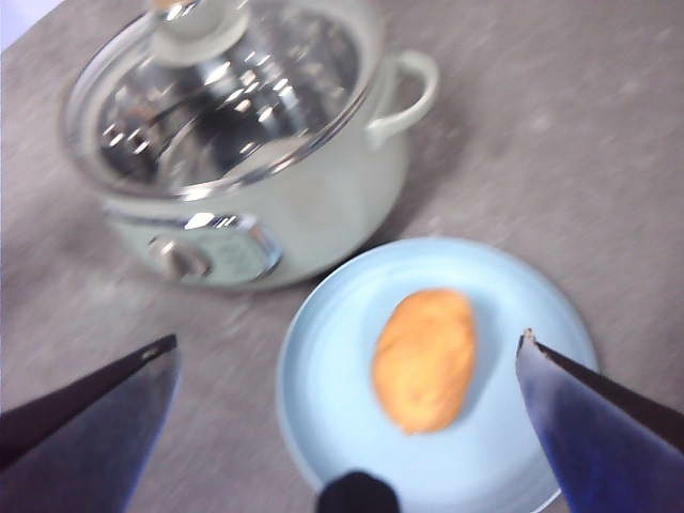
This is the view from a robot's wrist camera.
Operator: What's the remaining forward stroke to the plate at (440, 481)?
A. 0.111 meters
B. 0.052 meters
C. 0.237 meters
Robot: A
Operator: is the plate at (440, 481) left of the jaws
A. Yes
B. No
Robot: B
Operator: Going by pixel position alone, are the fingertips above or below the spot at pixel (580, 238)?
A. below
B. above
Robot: A
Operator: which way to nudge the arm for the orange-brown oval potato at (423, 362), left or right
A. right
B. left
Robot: A
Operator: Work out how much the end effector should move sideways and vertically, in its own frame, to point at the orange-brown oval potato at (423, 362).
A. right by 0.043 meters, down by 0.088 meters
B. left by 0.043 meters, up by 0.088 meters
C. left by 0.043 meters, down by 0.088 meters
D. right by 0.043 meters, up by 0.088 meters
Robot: A
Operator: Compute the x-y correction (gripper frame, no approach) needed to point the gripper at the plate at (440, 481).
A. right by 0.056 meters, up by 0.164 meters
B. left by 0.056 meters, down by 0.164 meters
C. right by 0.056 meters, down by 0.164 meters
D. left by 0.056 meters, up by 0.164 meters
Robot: C
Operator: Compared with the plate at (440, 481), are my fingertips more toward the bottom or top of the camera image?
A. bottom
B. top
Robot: B
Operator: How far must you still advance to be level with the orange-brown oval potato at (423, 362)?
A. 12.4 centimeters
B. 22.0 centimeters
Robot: A
